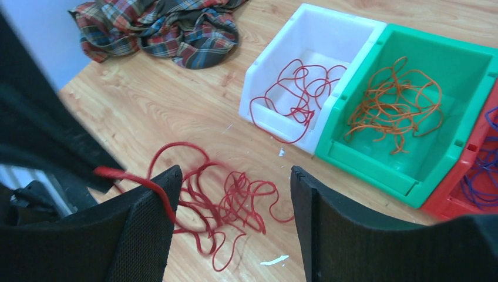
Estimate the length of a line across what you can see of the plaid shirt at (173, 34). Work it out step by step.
True size ≈ 29.9 cm
Endpoints: (81, 34), (238, 34)
Apparent size = 238 - 81 = 157 px
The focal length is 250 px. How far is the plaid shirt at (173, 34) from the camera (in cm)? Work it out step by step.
Depth = focal length × true size / apparent size = 250 × 29.9 / 157 = 47.6 cm
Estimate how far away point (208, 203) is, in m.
0.344
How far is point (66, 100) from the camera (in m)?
0.517
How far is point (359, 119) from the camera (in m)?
0.339
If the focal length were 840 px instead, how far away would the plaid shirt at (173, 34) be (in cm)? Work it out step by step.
Depth = focal length × true size / apparent size = 840 × 29.9 / 157 = 160.0 cm
